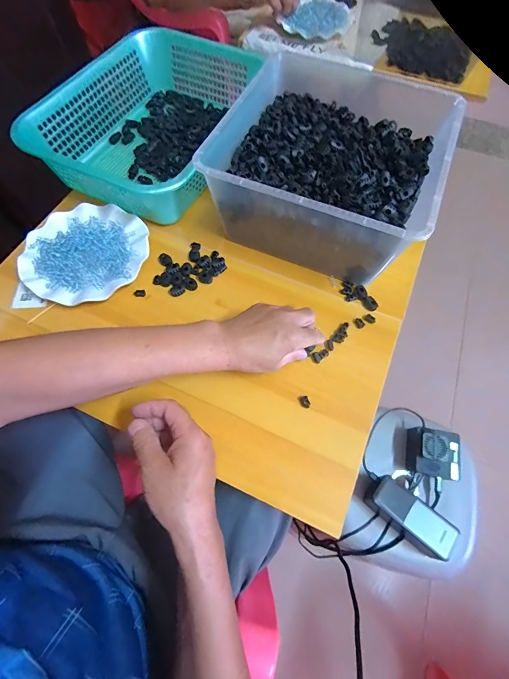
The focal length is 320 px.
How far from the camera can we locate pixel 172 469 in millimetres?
288

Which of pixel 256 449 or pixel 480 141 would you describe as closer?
pixel 256 449

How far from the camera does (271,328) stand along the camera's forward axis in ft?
1.20

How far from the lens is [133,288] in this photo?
18.86 inches

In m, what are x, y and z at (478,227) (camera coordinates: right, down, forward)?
(0.967, -0.483, 1.387)

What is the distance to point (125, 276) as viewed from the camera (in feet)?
1.53

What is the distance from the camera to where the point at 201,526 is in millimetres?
274

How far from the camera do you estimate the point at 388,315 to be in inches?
18.47

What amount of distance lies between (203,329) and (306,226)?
0.20m

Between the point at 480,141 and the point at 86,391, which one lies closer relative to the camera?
the point at 86,391

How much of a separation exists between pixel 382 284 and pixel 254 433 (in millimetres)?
295

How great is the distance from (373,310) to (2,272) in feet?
1.86

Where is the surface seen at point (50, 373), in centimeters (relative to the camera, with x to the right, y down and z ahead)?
(-18.0, 3.0, 28.3)

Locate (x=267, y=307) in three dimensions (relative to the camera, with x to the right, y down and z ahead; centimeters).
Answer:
(1.6, -3.8, 38.6)

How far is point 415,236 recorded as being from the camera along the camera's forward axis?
0.35 m

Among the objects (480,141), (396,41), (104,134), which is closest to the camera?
(104,134)

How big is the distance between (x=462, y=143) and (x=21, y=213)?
5.274ft

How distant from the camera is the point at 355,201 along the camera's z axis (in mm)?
447

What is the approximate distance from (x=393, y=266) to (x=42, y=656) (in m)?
0.58

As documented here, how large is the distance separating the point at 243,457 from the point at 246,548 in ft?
0.35

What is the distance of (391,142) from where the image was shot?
48.5cm

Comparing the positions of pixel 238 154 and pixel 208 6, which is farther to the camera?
pixel 208 6

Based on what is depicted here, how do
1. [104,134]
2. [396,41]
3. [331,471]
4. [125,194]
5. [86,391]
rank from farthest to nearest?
[396,41] → [104,134] → [125,194] → [331,471] → [86,391]
